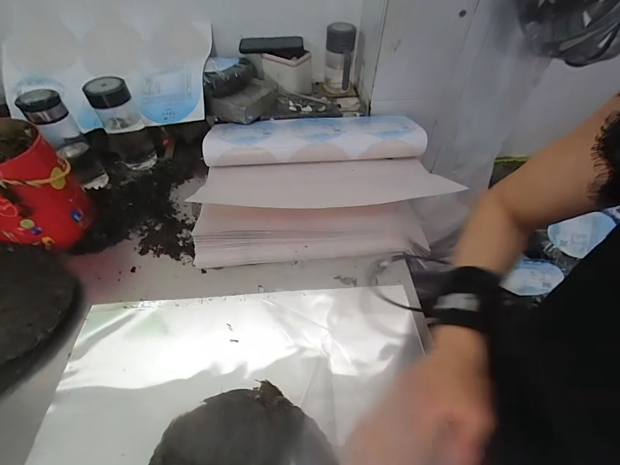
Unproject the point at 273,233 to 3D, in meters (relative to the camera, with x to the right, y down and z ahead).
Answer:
(-0.065, 0.003, 0.548)

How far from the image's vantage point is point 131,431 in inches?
14.92

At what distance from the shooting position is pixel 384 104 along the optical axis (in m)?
0.844

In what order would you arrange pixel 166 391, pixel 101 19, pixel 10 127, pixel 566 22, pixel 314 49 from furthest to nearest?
pixel 314 49 > pixel 101 19 > pixel 566 22 > pixel 10 127 > pixel 166 391

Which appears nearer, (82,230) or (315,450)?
(315,450)

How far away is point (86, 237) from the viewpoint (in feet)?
1.819

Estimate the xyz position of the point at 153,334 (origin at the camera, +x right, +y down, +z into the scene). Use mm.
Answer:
(-231, 150, 448)

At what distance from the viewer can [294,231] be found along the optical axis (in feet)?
1.806

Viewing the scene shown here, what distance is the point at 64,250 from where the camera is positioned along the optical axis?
54.2cm

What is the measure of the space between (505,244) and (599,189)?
0.412 feet

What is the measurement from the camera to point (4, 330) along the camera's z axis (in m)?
0.423

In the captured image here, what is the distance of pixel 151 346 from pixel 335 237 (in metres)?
0.339

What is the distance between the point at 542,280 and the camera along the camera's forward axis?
715mm

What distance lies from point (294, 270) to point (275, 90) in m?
0.492

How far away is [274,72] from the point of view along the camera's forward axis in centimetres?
79.7

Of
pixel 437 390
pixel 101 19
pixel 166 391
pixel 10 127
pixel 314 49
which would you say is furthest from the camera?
pixel 314 49

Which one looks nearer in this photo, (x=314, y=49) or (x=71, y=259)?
(x=71, y=259)

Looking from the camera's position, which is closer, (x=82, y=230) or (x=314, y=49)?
(x=82, y=230)

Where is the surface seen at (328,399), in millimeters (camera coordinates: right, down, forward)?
(24, 215, 392)

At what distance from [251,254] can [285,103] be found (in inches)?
17.61

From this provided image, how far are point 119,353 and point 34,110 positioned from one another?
0.434 meters

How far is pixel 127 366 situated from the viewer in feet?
1.385

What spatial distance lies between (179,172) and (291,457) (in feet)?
1.968
